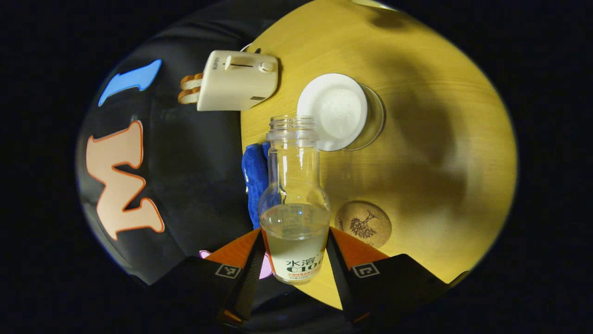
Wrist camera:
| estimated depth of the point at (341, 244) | 105 millimeters |
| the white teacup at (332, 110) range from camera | 163 millimeters |
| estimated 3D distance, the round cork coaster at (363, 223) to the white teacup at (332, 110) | 180 millimeters |
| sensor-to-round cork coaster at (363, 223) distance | 187 millimeters |
